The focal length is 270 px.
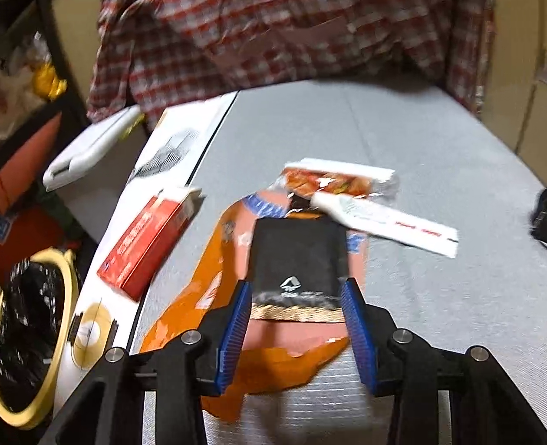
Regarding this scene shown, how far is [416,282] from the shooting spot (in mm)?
152

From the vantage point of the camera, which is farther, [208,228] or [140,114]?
[140,114]

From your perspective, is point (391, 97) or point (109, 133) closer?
point (391, 97)

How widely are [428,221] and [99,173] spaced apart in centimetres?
50.8

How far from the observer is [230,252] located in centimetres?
18.3

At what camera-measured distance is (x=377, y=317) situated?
0.268 ft

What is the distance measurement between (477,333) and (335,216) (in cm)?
12.9

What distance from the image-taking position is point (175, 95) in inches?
21.39

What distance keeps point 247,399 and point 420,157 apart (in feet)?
0.85

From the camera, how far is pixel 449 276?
14.7 centimetres

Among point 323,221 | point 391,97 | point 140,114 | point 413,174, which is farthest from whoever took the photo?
point 140,114

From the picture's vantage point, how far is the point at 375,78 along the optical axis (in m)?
0.42

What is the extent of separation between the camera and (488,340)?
10.9 centimetres

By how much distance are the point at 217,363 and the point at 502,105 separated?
14.81 inches

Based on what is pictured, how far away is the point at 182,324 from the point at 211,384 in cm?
7.6

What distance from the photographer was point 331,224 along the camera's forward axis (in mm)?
190

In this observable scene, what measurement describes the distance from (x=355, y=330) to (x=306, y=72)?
1.599ft

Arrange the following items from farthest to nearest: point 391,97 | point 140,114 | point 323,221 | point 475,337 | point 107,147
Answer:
point 140,114 → point 107,147 → point 391,97 → point 323,221 → point 475,337

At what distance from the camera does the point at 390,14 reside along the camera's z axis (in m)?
0.26

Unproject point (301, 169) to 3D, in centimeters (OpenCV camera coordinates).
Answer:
(2.4, -4.5, 22.4)

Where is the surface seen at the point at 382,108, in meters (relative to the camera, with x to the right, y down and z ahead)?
(0.149, -0.159, 0.326)

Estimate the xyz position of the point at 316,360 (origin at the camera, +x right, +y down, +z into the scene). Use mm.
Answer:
(22, 73, 127)
